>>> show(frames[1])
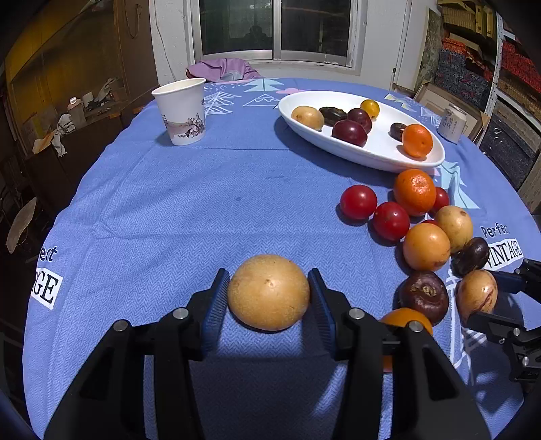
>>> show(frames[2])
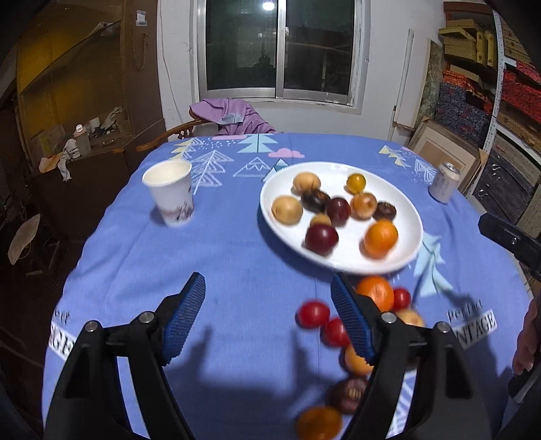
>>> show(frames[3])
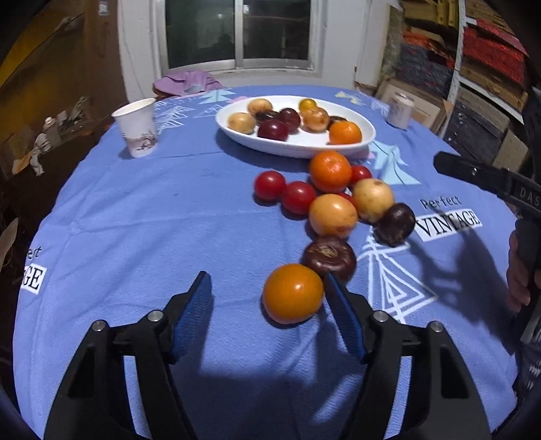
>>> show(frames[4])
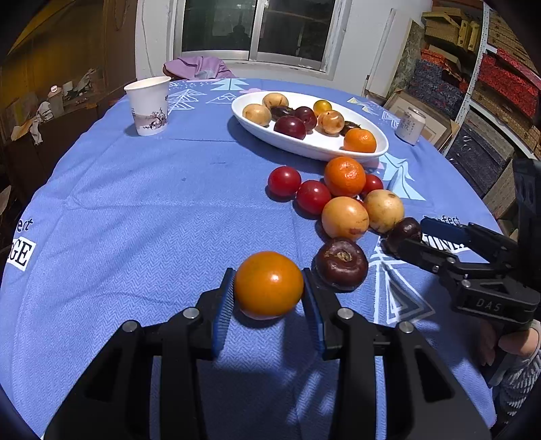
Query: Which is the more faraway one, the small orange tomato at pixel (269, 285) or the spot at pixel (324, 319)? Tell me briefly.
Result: It's the small orange tomato at pixel (269, 285).
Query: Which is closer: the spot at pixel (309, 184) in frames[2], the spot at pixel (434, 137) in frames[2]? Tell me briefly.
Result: Should be the spot at pixel (309, 184) in frames[2].
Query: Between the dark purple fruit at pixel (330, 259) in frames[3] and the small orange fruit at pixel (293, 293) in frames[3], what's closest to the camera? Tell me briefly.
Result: The nearer one is the small orange fruit.
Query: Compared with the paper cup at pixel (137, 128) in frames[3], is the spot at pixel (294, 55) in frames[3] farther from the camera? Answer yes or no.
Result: yes
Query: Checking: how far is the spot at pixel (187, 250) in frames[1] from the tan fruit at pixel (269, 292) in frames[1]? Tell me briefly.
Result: I get 78 mm.
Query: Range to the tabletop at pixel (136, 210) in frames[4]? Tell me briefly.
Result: Roughly 164 mm.
